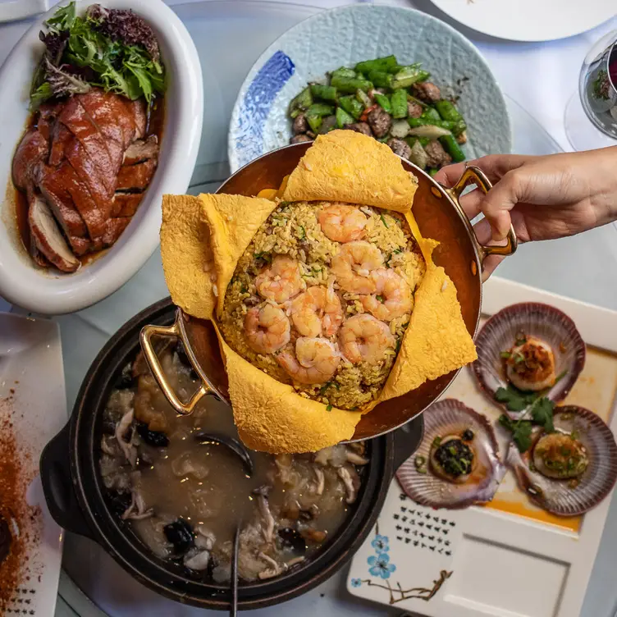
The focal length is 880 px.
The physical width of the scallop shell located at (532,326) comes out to 10.1 centimetres.
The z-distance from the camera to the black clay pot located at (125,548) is 74.3 centimetres.
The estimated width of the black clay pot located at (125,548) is 27.9 centimetres.
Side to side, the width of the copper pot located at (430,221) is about 23.1 centimetres.
